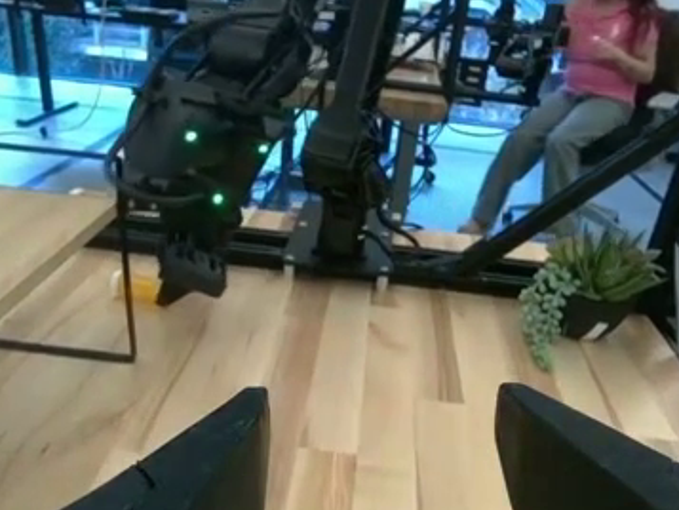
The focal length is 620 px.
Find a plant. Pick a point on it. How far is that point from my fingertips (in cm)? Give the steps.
Where the fingertips would meet: pixel (383, 414), depth: about 11.0 cm
Plant: pixel (600, 265), depth: about 60.0 cm
Forward = object depth - fingertip depth = 60.0 - 11.0 = 49.0 cm
Right of the fingertips: about 25.8 cm
Down from the fingertips: about -5.9 cm
Distance = sqrt(forward^2 + right^2 + down^2) = sqrt(49.0^2 + 25.8^2 + (-5.9)^2) = 55.7 cm
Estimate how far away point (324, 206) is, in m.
0.70
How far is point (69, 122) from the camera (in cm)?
382.3
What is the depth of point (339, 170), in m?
0.65
